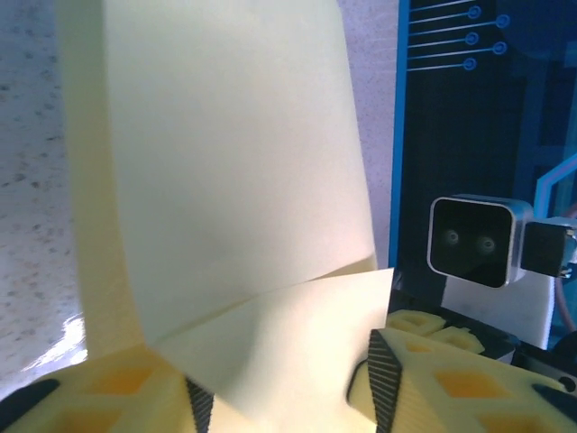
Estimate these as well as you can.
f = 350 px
> How far into the scene is pixel (538,346), counting from the camera in m?
The distance from the camera to pixel (538,346) is 0.16 meters.
> How far away does pixel (565,148) sit from the point where this was shot in m?
Relative to the camera, pixel (565,148) sits at a depth of 0.50 meters.
> For pixel (379,44) and pixel (62,147), how much farther from the camera is the first in m?
The front-to-back separation from pixel (62,147) back to pixel (379,44) is 0.30 meters.
> distance from camera to pixel (27,305) in m?
The estimated depth of pixel (27,305) from the camera is 0.14 meters.
> How far off is pixel (385,101) from whoever took this picture in m?
From the lens, pixel (385,101) is about 0.49 meters away.
> Kindly provide the distance between pixel (490,145) and pixel (385,101). Report lengths in m.
The distance of pixel (490,145) from pixel (385,101) is about 0.20 meters.
